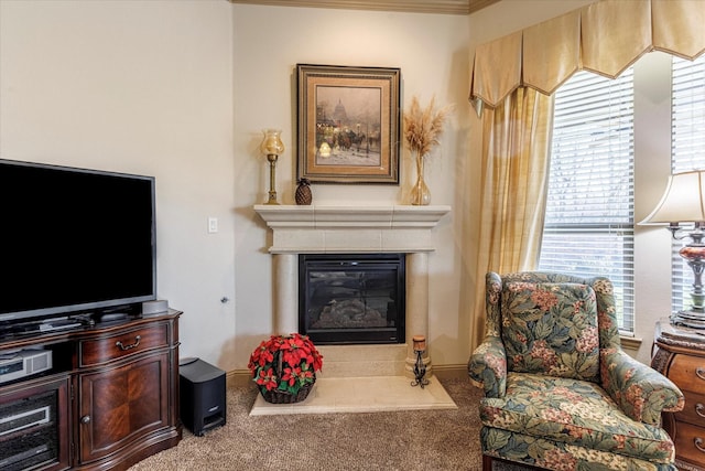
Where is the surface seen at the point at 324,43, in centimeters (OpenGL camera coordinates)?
(-24, 161, -280)

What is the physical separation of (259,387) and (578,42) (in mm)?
3293

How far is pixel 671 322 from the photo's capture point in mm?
1887

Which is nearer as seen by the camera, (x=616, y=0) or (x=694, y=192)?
(x=694, y=192)

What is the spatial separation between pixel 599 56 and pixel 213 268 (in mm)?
3139

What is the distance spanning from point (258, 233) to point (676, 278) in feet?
9.62

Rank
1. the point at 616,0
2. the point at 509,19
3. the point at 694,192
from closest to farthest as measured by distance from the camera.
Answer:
the point at 694,192, the point at 616,0, the point at 509,19

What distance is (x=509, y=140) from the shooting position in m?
2.57

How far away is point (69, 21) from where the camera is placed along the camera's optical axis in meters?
2.02

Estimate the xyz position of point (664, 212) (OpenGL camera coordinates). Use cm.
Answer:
(170, 13, -181)

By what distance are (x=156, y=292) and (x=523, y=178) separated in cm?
274

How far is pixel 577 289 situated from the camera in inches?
77.5

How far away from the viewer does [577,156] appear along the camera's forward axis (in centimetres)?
246

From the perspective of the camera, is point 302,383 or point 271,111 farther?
point 271,111

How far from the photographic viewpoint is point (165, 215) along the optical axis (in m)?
2.40

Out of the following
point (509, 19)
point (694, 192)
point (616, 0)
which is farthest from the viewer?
point (509, 19)

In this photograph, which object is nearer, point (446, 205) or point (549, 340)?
point (549, 340)

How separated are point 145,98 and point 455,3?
2.58 meters

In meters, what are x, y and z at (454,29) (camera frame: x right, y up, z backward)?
(0.88, 1.77, -2.86)

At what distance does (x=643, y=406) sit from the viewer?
4.79 ft

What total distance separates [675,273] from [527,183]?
1.04 meters

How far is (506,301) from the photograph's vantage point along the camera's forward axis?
2055mm

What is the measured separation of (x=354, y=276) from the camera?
2.86 metres
